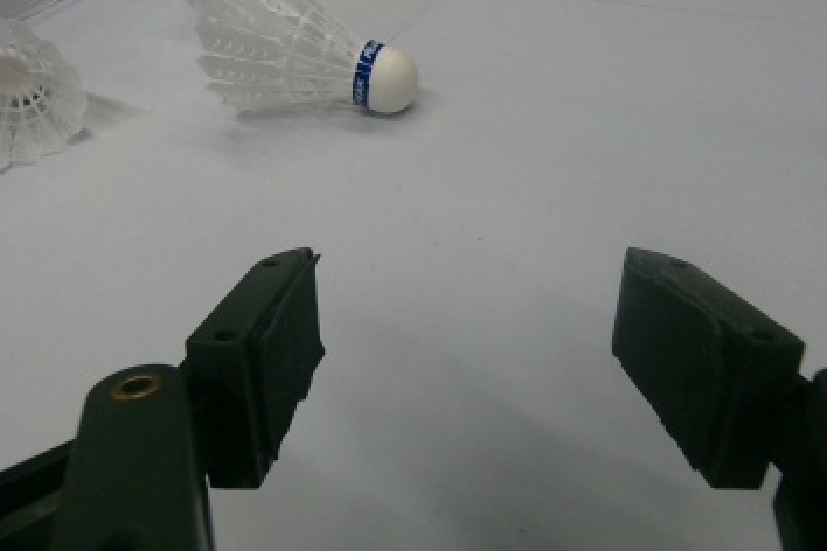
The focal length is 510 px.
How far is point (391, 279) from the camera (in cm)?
15.8
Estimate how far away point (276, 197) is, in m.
0.188
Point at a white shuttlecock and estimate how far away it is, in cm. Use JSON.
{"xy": [10, 99], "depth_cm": 23.2}
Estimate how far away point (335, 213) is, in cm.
17.9
